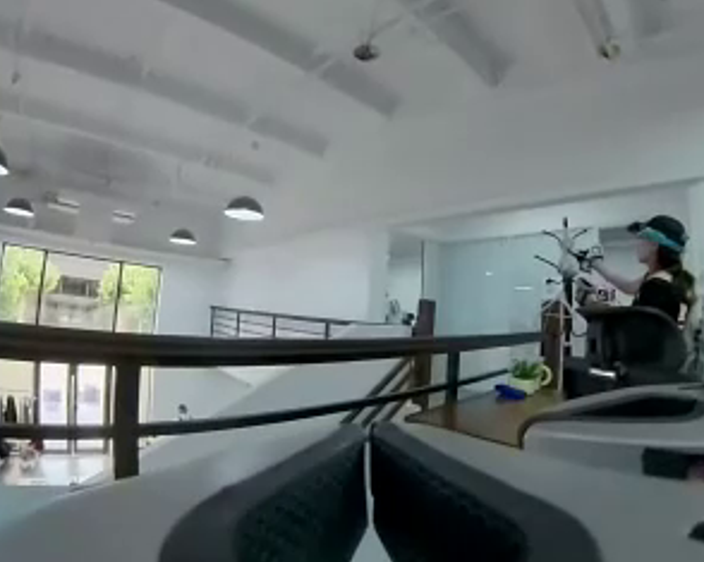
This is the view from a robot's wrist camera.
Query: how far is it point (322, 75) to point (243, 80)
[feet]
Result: 3.4
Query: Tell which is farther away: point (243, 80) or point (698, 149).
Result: point (243, 80)
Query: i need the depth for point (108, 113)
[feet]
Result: 13.6
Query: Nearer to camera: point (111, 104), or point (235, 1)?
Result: point (235, 1)
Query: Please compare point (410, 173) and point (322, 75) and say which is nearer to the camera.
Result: point (322, 75)
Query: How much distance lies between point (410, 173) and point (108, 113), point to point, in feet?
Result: 13.8
